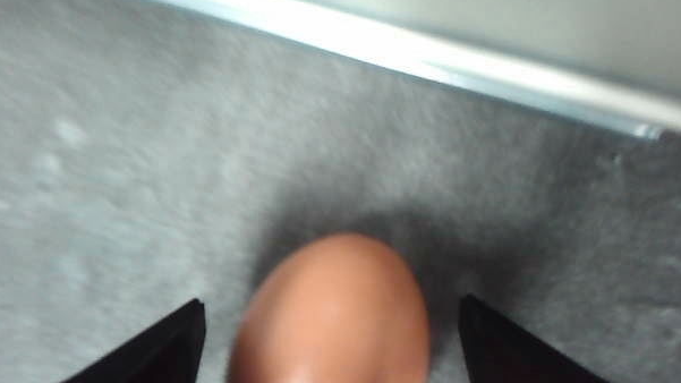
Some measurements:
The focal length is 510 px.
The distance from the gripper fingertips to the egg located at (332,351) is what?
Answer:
about 0.02 metres
